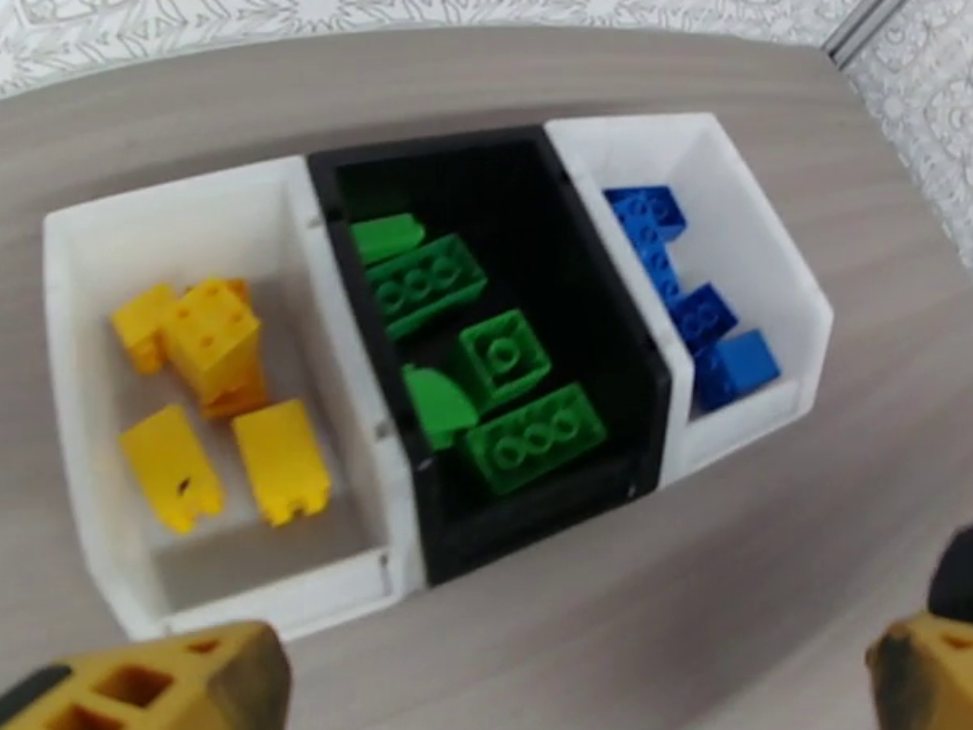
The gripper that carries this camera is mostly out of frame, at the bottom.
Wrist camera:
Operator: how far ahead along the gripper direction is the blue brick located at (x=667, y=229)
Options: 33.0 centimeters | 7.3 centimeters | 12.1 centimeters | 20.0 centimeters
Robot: 33.0 centimeters
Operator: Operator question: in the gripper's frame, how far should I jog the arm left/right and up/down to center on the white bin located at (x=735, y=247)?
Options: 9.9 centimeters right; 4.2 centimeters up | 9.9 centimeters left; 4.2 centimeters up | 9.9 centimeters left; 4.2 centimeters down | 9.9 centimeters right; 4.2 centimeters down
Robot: 9.9 centimeters right; 4.2 centimeters down
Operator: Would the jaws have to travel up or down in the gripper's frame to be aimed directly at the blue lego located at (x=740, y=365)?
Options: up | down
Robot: down
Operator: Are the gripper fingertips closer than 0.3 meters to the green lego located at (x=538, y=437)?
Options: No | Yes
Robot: Yes
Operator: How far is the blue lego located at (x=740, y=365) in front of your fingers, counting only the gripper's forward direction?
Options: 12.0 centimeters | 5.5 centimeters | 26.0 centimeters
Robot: 26.0 centimeters
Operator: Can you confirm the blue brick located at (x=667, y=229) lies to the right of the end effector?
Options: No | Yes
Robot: Yes
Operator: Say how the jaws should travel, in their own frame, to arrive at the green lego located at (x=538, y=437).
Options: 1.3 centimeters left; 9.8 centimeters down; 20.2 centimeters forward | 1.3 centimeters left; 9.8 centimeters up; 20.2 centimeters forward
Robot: 1.3 centimeters left; 9.8 centimeters down; 20.2 centimeters forward
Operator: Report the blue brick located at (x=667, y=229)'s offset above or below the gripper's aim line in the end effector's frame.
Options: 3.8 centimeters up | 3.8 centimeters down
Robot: 3.8 centimeters down
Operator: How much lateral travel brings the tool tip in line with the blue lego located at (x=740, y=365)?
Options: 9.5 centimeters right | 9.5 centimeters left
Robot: 9.5 centimeters right
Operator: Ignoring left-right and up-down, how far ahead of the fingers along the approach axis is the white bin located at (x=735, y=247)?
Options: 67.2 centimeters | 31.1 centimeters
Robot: 31.1 centimeters
